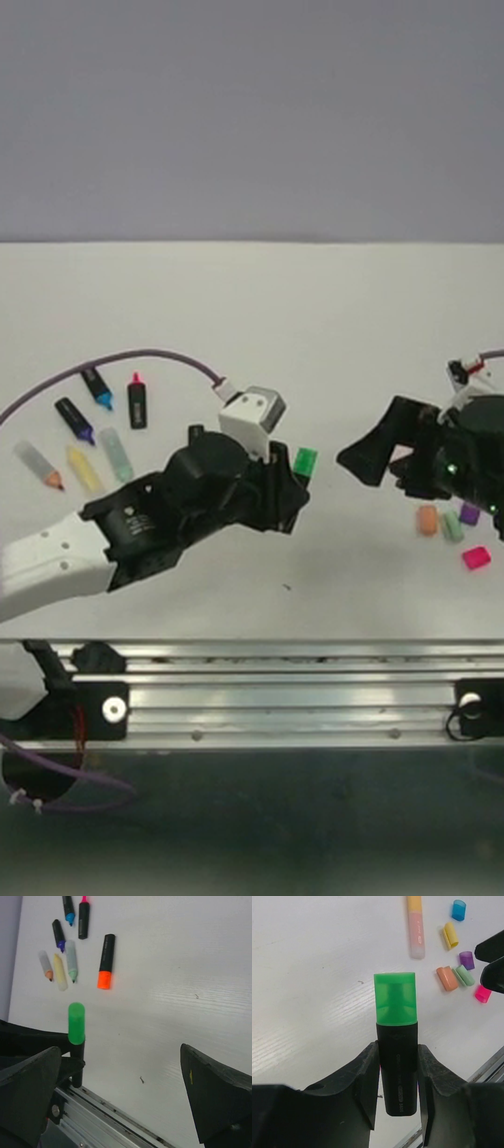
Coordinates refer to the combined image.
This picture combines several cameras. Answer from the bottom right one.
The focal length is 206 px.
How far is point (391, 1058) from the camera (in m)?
0.135
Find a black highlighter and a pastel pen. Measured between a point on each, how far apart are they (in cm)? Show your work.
Black highlighter: pixel (398, 1074), depth ≈ 13.9 cm
Pastel pen: pixel (415, 927), depth ≈ 33.0 cm
Gap in the image plane ≈ 19.1 cm
Depth gap = 33.0 - 13.9 = 19.1 cm
Straight-line distance = √(gap in the image plane² + depth gap²) = √(19.1² + 19.1²) = 27.0 cm
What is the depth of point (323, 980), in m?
0.274
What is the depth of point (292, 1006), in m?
0.255
